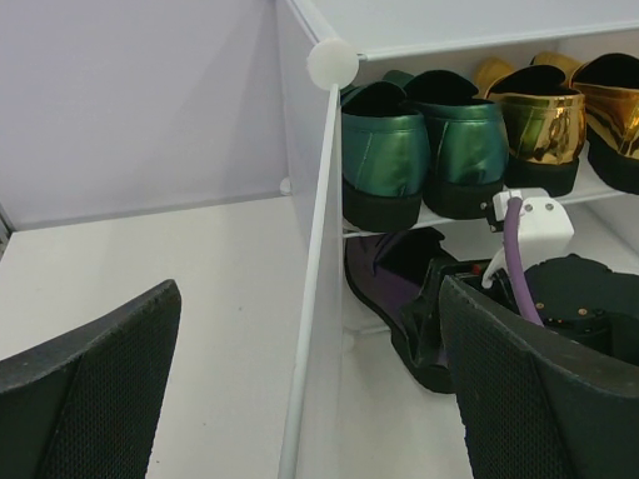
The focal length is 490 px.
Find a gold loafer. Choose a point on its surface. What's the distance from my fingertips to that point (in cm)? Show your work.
Where the fingertips would meet: at (305, 289), depth ≈ 14.9 cm
Gold loafer: at (638, 115), depth ≈ 45.5 cm
Ahead = object depth − fingertip depth = 45.5 − 14.9 = 30.6 cm
Right of the fingertips ≈ 30.9 cm
Down from the fingertips ≈ -12.5 cm
Total distance = √(ahead² + right² + down²) = √(30.6² + 30.9² + (-12.5)²) = 45.2 cm
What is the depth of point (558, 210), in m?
0.359
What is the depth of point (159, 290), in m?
0.132
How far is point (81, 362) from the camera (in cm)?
8.7
